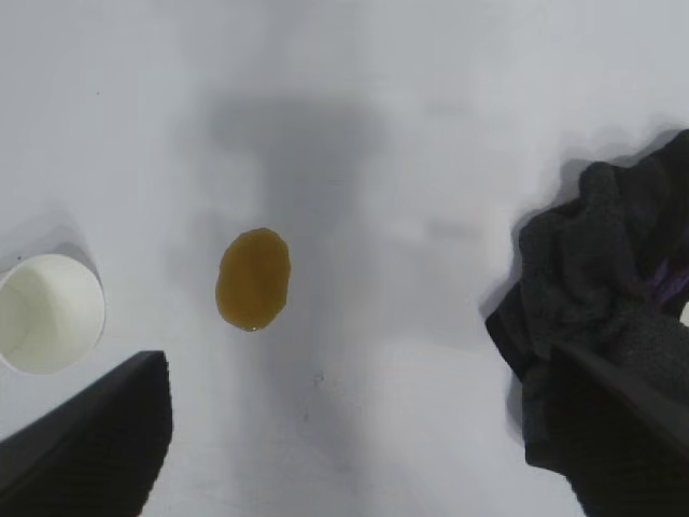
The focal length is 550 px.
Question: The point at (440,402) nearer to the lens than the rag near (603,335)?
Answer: No

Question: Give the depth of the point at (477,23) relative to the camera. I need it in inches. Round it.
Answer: 10 inches

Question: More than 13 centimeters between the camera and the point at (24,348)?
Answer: Yes

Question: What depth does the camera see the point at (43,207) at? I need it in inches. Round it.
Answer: 13 inches

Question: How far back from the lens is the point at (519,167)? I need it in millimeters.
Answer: 241 millimeters

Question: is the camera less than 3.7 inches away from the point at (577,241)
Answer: No

